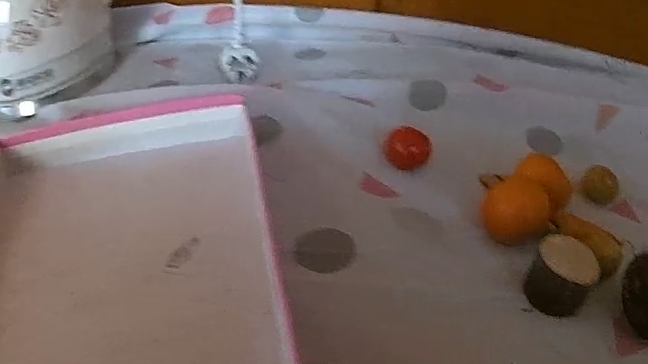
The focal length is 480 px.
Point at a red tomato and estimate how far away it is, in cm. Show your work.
Pixel: (406, 148)
Endpoints: (386, 135), (428, 163)
Span in pixels = √((428 - 386)² + (163 - 135)²) = 50 px
Actual span ≈ 3.1 cm
Depth = focal length · actual span / span in pixels = 480 · 3.1 / 50 = 29.8 cm
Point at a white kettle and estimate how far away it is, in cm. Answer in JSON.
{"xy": [28, 22], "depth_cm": 27.8}
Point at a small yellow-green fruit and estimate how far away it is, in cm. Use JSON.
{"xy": [599, 184], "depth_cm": 29.8}
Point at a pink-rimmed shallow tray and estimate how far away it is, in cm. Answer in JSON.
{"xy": [101, 292], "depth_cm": 19.9}
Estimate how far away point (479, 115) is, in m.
0.36
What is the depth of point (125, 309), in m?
0.19
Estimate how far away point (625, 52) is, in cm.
47.8
